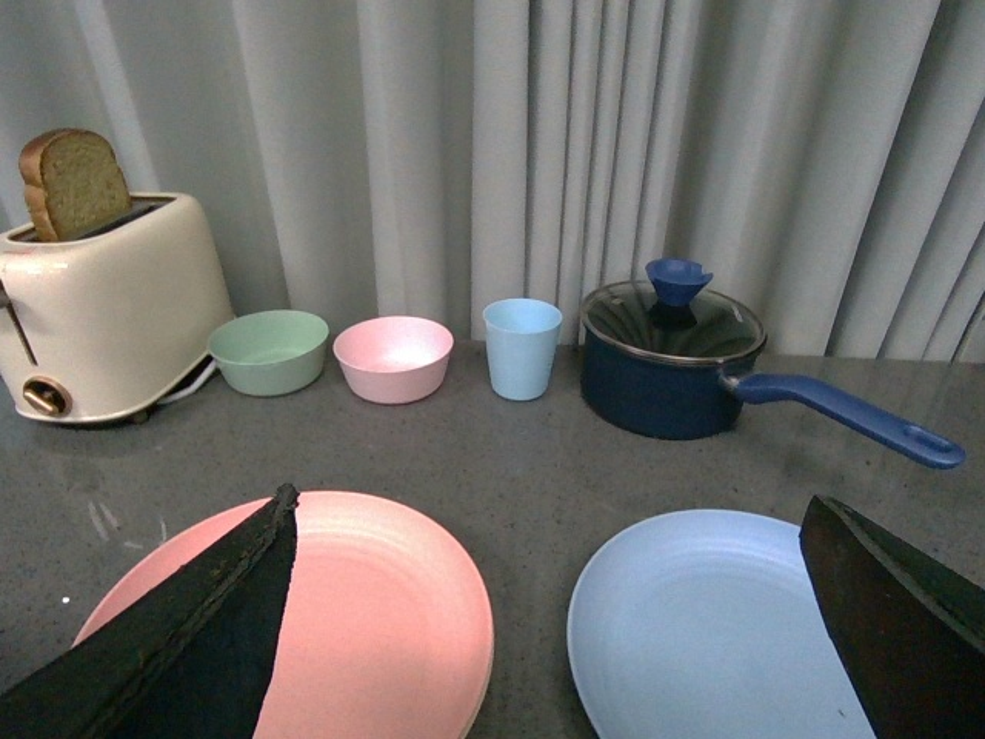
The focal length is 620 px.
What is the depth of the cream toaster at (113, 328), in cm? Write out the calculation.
Physical size ≈ 15.9 cm
Opposite edges: (86, 236), (139, 416)
Apparent size = √((139 − 86)² + (416 − 236)²) = 188 px
Depth = focal length × physical size / apparent size = 620 × 15.9 / 188 = 52.4 cm
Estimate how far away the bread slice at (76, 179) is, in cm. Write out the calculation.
Physical size ≈ 8.8 cm
Opposite edges: (25, 196), (117, 166)
Apparent size = √((117 − 25)² + (196 − 166)²) = 97 px
Depth = focal length × physical size / apparent size = 620 × 8.8 / 97 = 56.2 cm
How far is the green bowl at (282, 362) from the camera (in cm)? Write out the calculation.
Physical size ≈ 10.8 cm
Opposite edges: (210, 352), (325, 352)
Apparent size = 325 − 210 = 115 px
Depth = focal length × physical size / apparent size = 620 × 10.8 / 115 = 58.2 cm
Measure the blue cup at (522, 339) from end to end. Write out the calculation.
Physical size ≈ 10.2 cm
Opposite edges: (522, 299), (522, 399)
Apparent size = 399 − 299 = 100 px
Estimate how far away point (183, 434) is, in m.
0.541
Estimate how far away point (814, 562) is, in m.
0.097
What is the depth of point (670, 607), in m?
0.388
